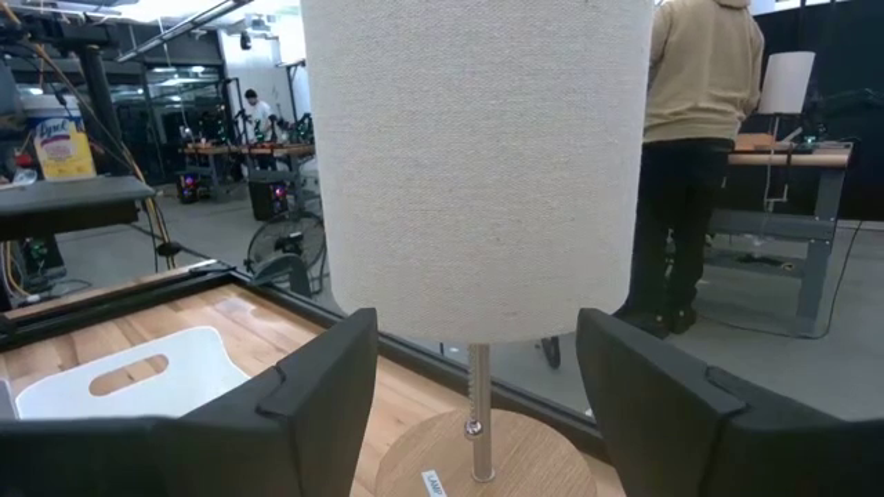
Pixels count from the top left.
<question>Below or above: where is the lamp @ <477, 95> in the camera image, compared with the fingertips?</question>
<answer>Above</answer>
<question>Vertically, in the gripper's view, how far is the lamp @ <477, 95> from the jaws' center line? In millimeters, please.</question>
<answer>Up: 51 mm</answer>
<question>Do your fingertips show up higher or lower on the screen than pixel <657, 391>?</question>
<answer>Higher</answer>
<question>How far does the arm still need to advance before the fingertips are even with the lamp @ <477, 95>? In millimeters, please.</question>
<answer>86 mm</answer>
